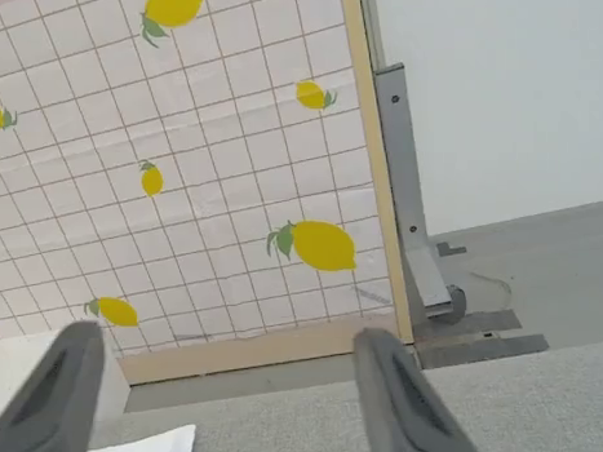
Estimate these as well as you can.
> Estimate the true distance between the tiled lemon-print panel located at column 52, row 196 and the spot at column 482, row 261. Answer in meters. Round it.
0.71 m
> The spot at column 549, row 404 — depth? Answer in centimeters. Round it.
38 cm
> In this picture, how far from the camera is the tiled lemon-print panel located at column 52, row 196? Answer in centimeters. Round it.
88 cm
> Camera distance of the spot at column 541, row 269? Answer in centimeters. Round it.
108 cm
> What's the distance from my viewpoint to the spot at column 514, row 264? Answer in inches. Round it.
44 in
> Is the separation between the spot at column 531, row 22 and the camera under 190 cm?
Yes
